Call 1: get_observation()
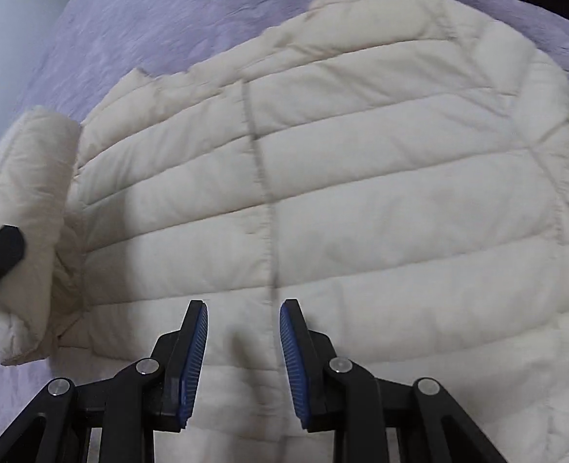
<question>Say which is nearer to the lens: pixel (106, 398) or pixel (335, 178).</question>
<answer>Pixel (106, 398).</answer>
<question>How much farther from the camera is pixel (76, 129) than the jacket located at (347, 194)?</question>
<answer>3.1 centimetres.</answer>
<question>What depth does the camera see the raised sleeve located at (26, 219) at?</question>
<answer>11.6 centimetres.</answer>
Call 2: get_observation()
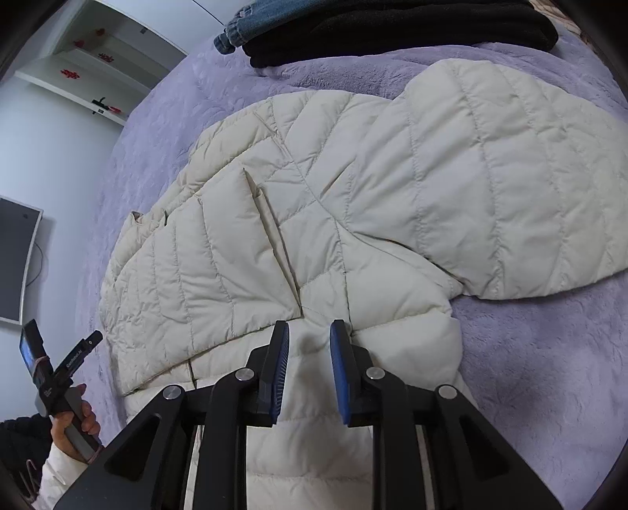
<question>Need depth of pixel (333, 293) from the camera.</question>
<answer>13.2 centimetres.</answer>
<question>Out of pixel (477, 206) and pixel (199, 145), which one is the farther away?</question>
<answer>Pixel (199, 145).</answer>
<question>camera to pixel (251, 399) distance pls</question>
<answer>7.0 centimetres.</answer>
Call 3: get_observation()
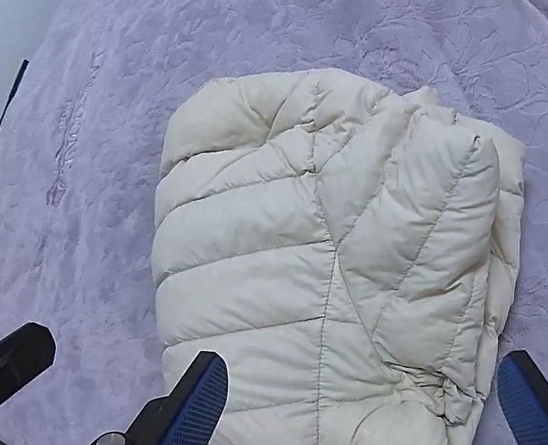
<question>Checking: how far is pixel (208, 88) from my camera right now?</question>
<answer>32.0 centimetres.</answer>
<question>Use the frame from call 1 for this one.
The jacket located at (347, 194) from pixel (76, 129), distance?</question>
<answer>17.9 centimetres.</answer>
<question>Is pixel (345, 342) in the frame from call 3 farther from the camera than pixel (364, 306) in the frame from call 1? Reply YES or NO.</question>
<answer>YES.</answer>
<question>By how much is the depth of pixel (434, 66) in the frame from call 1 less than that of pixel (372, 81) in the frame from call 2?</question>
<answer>4.3 centimetres.</answer>
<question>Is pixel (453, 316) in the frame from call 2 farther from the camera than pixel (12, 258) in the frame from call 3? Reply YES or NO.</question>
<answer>NO.</answer>
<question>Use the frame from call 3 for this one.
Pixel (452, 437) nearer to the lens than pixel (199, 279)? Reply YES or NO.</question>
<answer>YES.</answer>
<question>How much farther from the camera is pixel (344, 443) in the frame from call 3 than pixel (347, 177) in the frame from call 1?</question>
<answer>6.4 centimetres.</answer>
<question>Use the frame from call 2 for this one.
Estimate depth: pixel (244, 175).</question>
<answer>16.5 centimetres.</answer>
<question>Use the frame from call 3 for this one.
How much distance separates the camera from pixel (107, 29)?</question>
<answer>51.8 centimetres.</answer>
